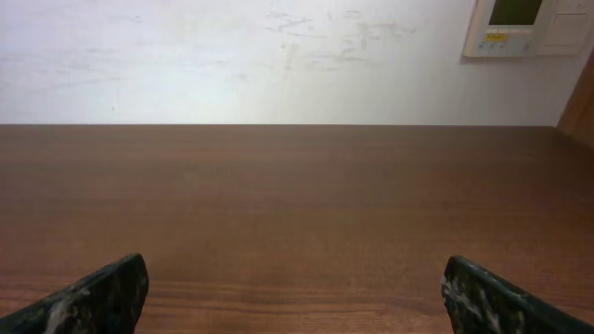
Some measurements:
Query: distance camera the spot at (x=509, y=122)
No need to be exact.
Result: Somewhere near 64 centimeters.
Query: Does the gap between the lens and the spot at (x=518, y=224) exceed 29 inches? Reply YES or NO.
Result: NO
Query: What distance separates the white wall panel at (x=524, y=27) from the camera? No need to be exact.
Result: 55 centimeters or so.
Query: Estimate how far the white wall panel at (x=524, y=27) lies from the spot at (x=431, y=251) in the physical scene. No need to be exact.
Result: roughly 50 centimeters
